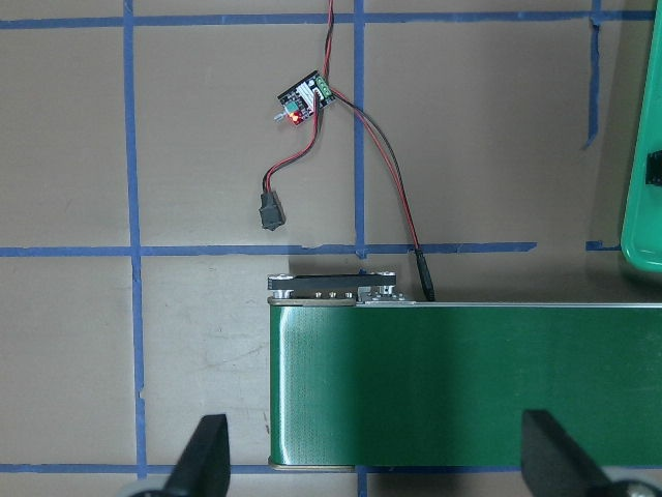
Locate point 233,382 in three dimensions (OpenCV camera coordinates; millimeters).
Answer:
(-112, 147, 523)

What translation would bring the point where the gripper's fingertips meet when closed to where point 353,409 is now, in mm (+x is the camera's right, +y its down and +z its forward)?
(5, 91, 282)

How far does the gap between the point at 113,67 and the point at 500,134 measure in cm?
41.6

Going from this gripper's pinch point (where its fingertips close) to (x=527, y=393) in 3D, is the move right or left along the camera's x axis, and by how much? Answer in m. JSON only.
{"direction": "right", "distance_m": 0.165}

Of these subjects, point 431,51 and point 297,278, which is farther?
point 431,51

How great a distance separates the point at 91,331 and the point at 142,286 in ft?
0.249

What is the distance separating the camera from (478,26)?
499mm

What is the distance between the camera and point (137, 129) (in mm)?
511

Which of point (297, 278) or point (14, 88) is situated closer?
point (297, 278)

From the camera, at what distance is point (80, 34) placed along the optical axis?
50.6 cm

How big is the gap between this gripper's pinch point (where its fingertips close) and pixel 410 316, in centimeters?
28.3

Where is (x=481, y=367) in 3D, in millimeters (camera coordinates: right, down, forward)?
(134, 110, 440)

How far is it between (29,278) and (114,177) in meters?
0.145

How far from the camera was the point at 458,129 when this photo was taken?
0.505 m

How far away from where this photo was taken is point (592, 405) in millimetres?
441

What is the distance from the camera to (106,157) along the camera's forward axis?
1.683 ft

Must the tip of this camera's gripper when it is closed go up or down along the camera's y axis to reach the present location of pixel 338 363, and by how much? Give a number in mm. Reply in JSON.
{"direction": "down", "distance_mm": 49}

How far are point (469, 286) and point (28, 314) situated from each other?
48.1 cm

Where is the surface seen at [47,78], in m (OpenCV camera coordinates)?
(-0.308, -0.181, 0.509)

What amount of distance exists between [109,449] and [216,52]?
44.9 centimetres

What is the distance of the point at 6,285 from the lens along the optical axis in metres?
0.521

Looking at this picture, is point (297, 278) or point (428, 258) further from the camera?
point (428, 258)

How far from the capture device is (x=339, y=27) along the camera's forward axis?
1.646 feet

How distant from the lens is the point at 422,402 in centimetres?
44.2

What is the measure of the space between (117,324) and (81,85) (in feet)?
0.851
